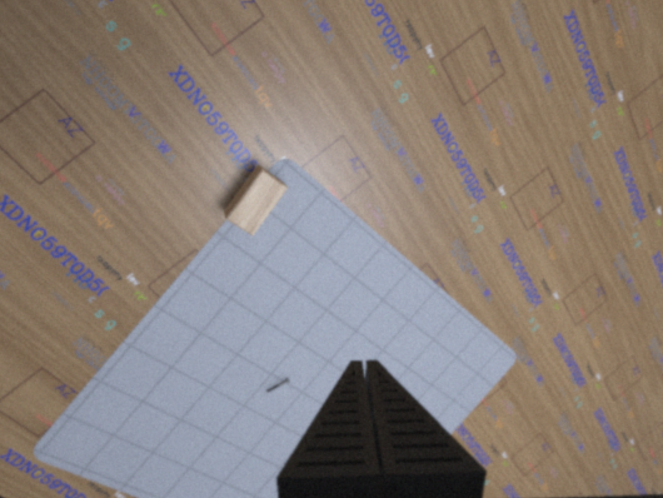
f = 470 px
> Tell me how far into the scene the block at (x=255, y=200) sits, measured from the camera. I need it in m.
0.395
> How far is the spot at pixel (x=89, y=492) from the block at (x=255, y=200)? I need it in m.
0.334
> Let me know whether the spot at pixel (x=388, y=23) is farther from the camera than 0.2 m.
Yes
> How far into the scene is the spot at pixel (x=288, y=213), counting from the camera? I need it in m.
0.433
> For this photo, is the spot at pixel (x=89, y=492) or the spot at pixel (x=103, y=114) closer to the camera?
spot at pixel (x=103, y=114)
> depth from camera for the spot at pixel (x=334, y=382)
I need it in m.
0.513
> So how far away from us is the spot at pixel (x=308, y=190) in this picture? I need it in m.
0.430
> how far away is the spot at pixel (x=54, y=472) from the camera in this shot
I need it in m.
0.457
